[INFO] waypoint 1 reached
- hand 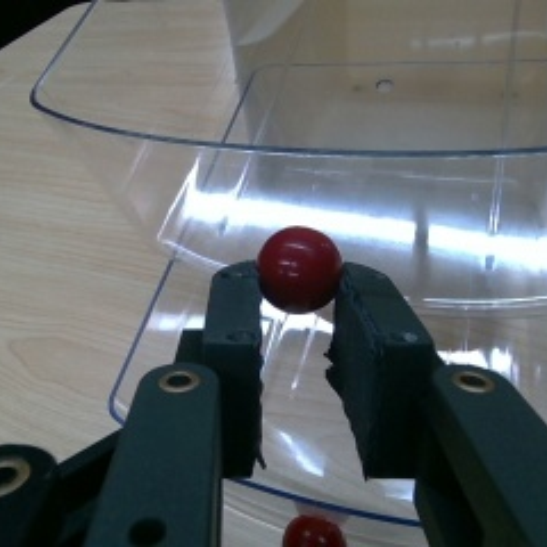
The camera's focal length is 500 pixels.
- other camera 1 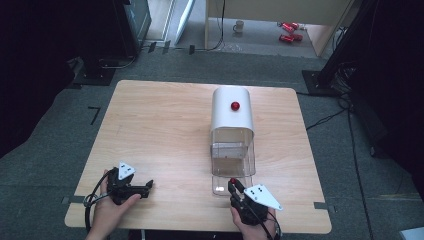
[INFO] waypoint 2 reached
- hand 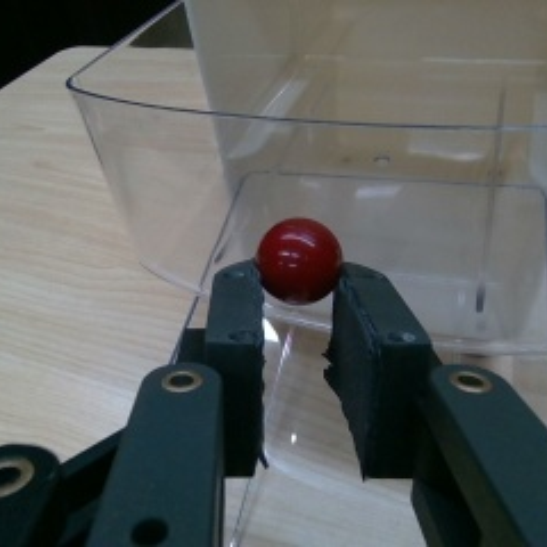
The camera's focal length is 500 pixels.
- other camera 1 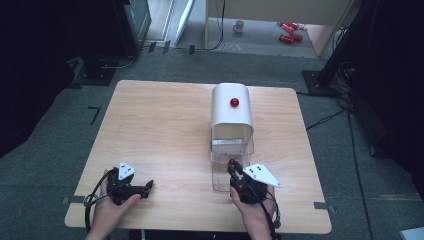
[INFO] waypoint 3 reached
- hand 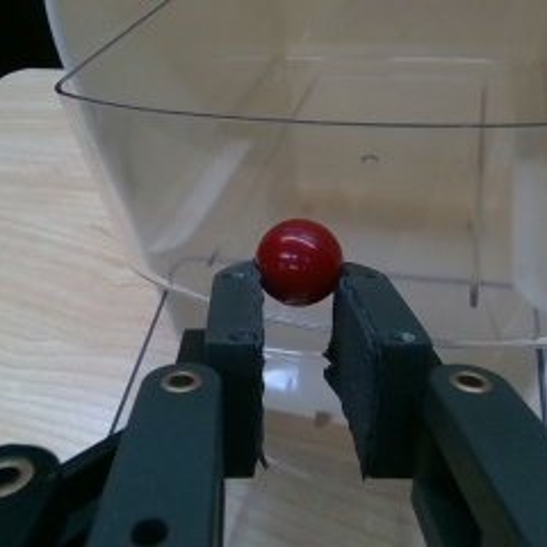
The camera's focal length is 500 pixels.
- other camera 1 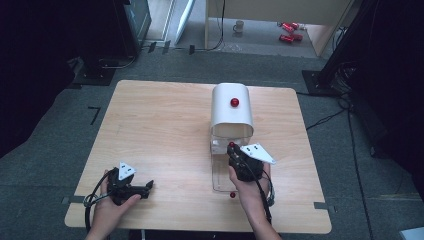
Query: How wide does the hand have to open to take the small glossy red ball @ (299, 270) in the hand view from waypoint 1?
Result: Roughly 1.7cm.
